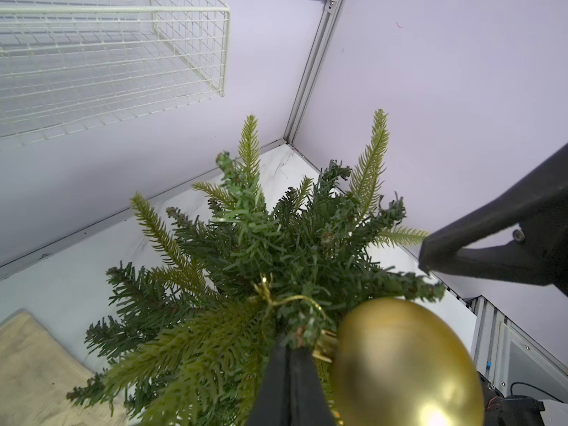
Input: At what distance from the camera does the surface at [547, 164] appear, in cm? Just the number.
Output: 10.4
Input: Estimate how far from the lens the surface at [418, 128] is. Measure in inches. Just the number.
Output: 22.1
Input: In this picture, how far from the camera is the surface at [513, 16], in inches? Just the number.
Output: 15.4
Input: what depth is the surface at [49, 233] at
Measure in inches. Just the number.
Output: 17.2
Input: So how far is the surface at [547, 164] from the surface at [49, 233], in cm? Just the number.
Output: 62.7
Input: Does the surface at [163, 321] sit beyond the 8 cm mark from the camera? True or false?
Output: True
